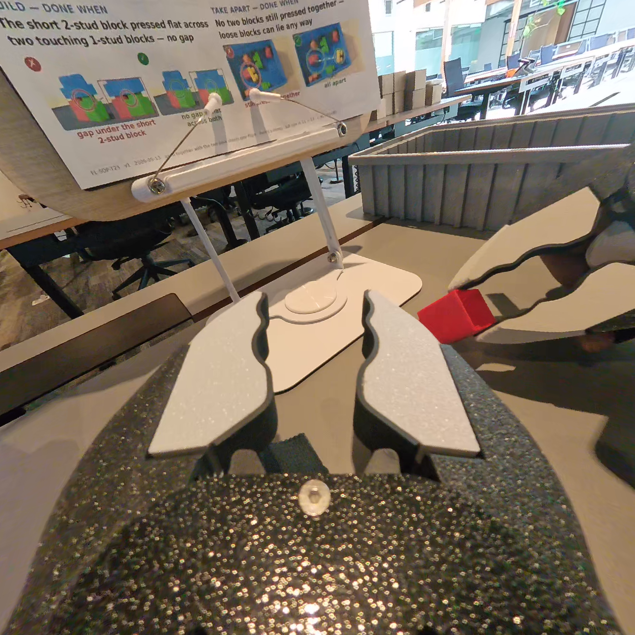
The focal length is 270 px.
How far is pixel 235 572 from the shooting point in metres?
0.040

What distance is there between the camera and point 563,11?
4.148 metres

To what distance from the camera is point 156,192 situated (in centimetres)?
20.2

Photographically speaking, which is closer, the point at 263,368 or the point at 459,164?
the point at 263,368

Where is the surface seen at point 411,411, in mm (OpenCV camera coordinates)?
(24, 24, 69)

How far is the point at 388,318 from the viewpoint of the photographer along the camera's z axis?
0.340 feet

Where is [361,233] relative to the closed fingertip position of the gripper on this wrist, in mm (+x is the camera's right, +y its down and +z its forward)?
(76, -130, 308)

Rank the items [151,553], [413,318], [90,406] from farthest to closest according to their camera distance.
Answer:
[90,406]
[413,318]
[151,553]

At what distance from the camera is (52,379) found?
0.293m

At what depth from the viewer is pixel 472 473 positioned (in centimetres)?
5.6

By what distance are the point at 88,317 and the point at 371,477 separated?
486 millimetres

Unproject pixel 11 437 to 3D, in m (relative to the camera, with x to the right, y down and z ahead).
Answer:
(-0.273, 0.107, 0.238)

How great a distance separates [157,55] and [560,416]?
1.213ft

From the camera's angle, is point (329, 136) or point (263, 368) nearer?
point (263, 368)

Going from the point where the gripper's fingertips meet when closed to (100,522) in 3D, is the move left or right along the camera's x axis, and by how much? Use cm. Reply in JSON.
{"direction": "left", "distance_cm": 3.9}

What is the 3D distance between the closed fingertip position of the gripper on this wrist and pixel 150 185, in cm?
15.9

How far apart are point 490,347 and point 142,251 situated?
2.203m

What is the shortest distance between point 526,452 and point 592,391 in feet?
0.599

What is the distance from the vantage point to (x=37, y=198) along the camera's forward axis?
179 millimetres

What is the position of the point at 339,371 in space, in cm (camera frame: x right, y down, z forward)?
(1.9, 4.7, 23.1)

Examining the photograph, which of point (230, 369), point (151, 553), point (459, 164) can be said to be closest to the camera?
point (151, 553)

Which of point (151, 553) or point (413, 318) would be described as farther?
point (413, 318)

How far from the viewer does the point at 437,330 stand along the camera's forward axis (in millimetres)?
205

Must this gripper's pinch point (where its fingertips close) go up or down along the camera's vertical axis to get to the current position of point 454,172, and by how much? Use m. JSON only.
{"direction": "up", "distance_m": 0.189}

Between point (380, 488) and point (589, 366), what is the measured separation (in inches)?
9.20

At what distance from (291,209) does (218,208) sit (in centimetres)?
64.9

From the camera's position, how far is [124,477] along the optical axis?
5.5cm
